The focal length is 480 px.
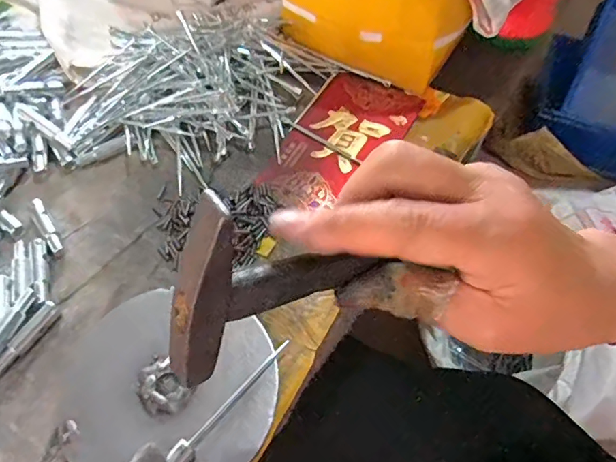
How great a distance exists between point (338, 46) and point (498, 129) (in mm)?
857

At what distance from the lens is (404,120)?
0.419 meters

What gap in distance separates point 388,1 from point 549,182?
0.899 m

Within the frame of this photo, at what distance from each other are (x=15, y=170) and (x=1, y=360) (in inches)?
6.17

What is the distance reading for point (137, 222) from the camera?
359mm

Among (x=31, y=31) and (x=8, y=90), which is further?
(x=31, y=31)

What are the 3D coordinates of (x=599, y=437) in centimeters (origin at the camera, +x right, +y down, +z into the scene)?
(50.0, 35.3, 84.3)

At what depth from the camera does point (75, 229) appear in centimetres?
35.4

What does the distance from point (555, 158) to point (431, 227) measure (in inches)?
41.69

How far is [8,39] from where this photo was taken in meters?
0.451

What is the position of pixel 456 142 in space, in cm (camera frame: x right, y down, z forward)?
(12.6, -7.5, 40.9)

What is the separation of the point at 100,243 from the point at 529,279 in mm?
288

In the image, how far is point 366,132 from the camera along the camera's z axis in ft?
1.350

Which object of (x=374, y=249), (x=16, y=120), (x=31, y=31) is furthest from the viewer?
(x=31, y=31)

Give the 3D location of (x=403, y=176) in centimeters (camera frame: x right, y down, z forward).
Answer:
(3.7, -2.2, 18.9)

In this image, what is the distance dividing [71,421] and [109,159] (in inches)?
8.22

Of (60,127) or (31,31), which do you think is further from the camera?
(31,31)

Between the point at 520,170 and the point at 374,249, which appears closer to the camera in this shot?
the point at 374,249

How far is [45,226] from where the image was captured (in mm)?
348

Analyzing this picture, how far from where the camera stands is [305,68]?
17.43 inches

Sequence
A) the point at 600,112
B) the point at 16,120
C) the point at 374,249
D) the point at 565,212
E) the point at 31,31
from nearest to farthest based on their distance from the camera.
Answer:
the point at 374,249
the point at 16,120
the point at 31,31
the point at 565,212
the point at 600,112

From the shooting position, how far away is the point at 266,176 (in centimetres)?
38.4

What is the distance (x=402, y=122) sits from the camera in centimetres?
41.9
